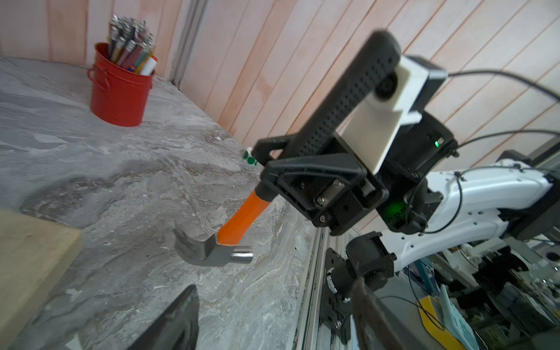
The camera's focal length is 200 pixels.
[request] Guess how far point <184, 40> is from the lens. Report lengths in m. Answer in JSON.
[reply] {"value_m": 0.653}
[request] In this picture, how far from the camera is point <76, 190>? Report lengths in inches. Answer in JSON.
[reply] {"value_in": 11.0}
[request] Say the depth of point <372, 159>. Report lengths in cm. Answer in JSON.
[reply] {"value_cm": 15.8}
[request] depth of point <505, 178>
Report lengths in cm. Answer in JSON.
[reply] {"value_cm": 29.3}
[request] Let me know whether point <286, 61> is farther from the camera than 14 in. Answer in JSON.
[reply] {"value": true}
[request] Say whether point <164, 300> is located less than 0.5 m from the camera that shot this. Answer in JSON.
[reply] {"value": true}
